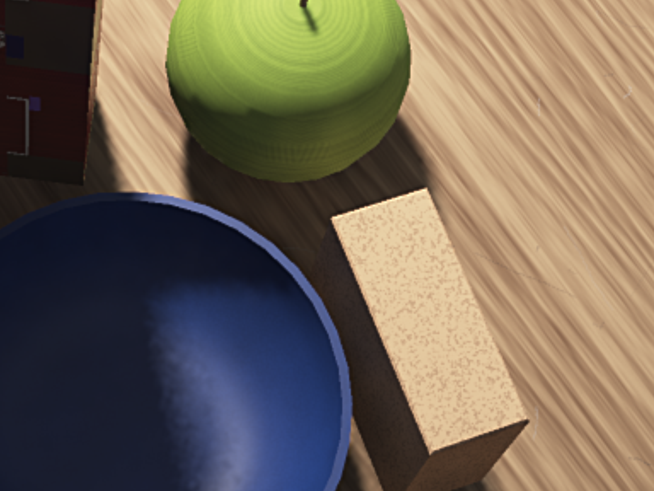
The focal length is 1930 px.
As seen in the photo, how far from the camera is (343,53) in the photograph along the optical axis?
60.8cm

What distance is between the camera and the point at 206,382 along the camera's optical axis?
2.071 ft

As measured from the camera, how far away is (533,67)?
69.8 centimetres

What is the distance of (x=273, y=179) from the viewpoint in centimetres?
64.0

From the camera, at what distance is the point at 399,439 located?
0.593 meters

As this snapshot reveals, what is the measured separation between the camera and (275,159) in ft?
2.037

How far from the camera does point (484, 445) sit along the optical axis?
1.919 ft

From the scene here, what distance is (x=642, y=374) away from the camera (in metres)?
0.659

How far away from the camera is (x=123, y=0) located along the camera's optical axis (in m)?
0.685

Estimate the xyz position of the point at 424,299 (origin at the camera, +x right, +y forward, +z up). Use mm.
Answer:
(29, 585, -16)
